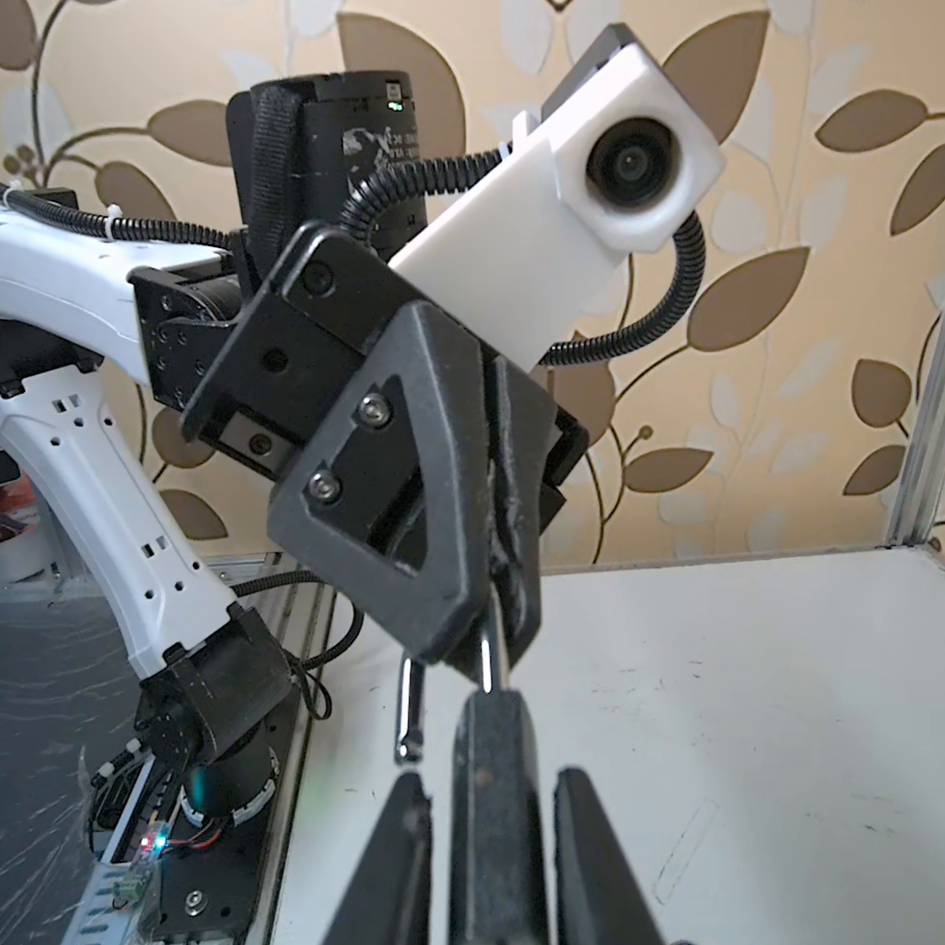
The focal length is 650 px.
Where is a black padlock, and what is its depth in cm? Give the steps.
Position in the image: (491, 838)
Edge pixels: (451, 815), (540, 815)
Apparent span = 540 - 451 = 89 px
Physical span ≈ 1.1 cm
Distance from the camera = focal length · physical span / apparent span = 650 · 1.1 / 89 = 8.0 cm
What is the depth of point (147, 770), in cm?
47.7
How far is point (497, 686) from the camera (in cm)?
9.7
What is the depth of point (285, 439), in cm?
17.3
